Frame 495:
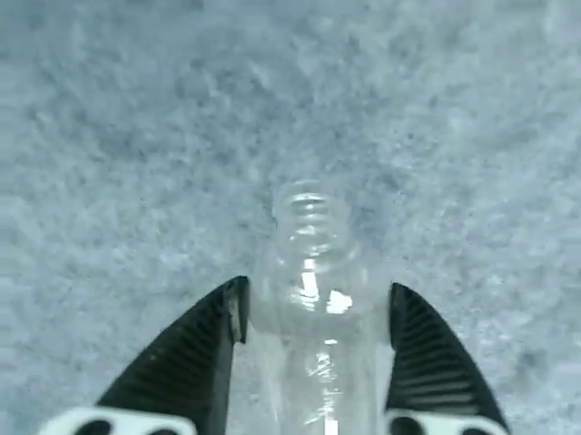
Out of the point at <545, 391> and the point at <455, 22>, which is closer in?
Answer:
the point at <455, 22>
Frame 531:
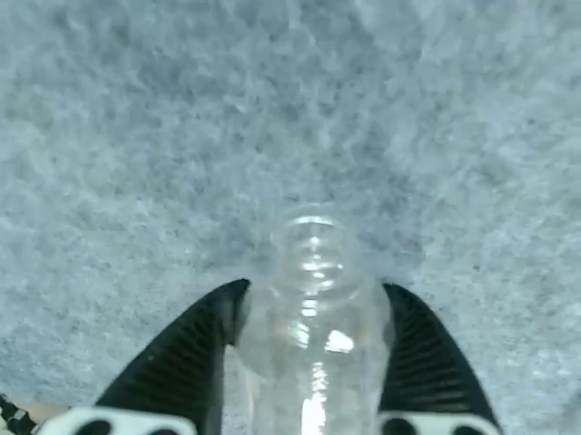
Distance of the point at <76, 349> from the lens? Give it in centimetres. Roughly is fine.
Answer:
16 cm
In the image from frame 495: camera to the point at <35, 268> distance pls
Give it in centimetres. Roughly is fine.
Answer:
15 cm
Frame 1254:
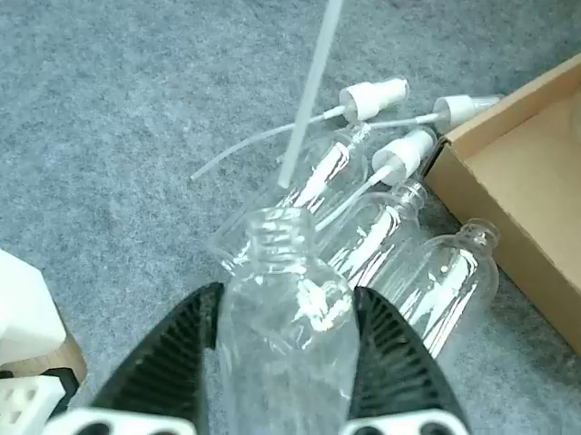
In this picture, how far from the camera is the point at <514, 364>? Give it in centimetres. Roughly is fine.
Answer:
21 cm
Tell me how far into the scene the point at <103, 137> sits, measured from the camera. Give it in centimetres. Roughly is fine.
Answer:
26 cm
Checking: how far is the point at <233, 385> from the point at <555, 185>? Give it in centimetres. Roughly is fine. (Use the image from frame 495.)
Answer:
14 cm
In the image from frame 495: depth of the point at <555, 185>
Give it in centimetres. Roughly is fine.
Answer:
12 cm
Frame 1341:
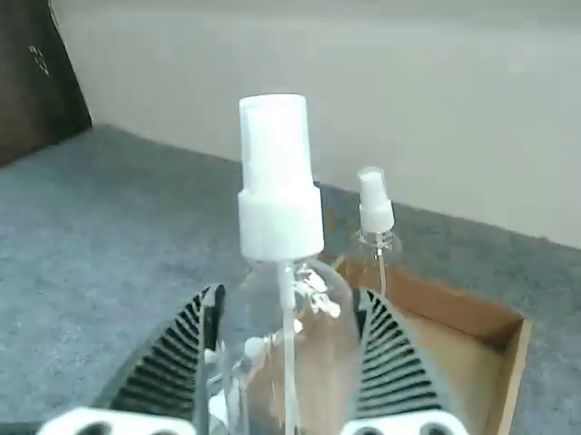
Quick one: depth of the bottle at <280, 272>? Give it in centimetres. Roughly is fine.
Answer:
10 cm
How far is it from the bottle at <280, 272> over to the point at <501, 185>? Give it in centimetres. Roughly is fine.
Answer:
38 cm
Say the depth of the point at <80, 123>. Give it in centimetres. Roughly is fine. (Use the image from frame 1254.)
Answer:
26 cm
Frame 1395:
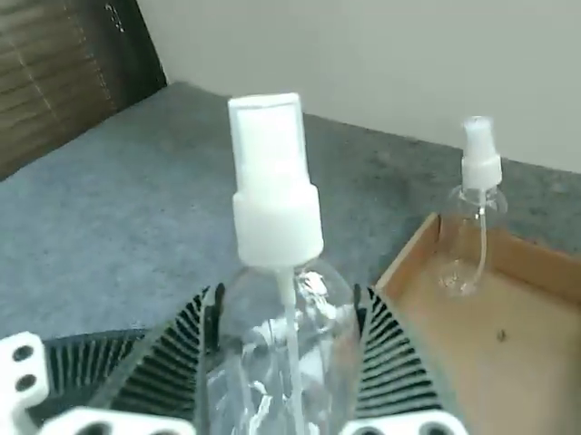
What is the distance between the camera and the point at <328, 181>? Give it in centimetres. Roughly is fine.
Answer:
45 cm
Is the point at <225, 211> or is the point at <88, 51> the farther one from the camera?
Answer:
the point at <88, 51>
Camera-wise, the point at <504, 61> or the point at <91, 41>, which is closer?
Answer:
the point at <504, 61>
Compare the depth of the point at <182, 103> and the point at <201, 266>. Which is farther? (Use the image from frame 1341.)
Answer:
the point at <182, 103>
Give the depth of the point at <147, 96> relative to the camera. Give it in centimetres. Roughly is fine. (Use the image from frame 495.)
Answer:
12 cm
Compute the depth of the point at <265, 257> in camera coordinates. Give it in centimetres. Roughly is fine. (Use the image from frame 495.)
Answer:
14 cm
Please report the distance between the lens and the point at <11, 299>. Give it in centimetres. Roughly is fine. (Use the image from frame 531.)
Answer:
15 cm
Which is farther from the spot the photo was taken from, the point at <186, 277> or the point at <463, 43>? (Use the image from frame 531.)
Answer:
the point at <186, 277>
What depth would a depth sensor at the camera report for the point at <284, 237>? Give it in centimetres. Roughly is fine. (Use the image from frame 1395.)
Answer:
10 cm
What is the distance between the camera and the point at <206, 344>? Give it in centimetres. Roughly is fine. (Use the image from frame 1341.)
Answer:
10 cm
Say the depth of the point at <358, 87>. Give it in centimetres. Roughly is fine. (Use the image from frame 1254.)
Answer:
25 cm
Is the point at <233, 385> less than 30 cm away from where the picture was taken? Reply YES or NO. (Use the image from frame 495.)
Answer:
YES
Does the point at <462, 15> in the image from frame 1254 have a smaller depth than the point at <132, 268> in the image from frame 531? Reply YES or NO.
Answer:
NO
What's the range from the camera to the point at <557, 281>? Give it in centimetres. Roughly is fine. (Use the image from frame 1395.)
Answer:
30 cm
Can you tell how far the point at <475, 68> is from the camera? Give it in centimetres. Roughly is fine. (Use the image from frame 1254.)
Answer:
29 cm
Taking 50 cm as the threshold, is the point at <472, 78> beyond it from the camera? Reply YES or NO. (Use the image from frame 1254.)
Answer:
NO
